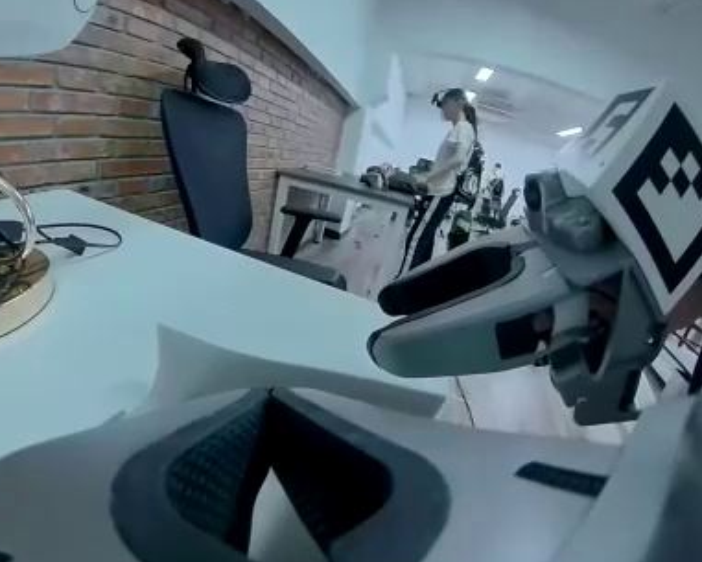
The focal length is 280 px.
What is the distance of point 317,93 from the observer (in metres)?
1.687

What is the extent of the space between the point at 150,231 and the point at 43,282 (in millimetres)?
215

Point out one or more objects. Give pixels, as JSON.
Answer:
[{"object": "pale case lid", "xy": [229, 360]}]

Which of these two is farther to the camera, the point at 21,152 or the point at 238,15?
the point at 238,15

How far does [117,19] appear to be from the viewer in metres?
0.354

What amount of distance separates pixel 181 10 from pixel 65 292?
941mm

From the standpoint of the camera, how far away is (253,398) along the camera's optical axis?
0.095m

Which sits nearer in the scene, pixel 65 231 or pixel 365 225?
pixel 65 231

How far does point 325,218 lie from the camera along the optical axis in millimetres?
1062

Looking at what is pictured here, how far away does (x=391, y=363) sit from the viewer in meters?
0.140

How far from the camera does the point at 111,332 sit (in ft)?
0.535

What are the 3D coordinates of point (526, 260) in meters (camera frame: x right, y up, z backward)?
(0.091, 0.009, -0.142)

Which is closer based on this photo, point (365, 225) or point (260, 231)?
point (260, 231)

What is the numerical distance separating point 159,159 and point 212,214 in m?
0.291

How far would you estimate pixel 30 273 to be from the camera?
136 millimetres

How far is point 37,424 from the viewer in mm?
83

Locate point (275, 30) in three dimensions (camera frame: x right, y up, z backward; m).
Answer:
(-0.250, 1.073, -0.900)

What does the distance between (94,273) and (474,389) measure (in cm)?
166.9
